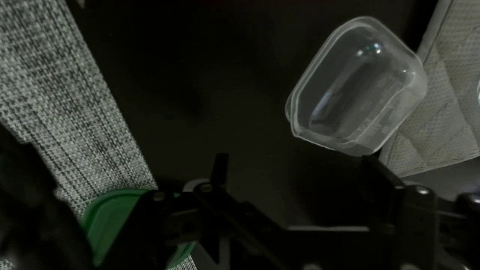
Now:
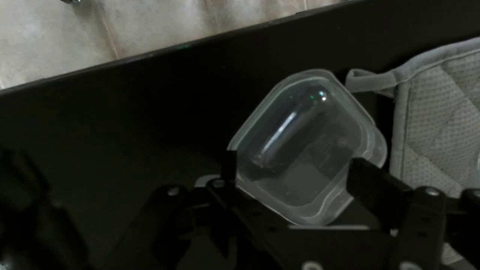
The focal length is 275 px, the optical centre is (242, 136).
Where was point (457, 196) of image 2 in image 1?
on the gripper
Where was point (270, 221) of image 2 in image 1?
on the gripper
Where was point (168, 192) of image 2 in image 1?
on the gripper
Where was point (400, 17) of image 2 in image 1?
out of view
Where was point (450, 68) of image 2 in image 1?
out of view
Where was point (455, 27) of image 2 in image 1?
out of view
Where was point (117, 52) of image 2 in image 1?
out of view
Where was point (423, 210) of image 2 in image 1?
on the gripper
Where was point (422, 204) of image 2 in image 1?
on the gripper
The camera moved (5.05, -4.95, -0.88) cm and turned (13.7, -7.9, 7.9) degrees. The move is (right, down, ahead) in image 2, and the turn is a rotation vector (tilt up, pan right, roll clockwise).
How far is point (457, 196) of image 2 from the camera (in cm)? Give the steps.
In image 1: it moves with the camera, so can't triangulate
Depth ~ 11.2 cm
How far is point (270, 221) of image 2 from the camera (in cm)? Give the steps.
In image 1: it moves with the camera, so can't triangulate
Depth ~ 9.0 cm
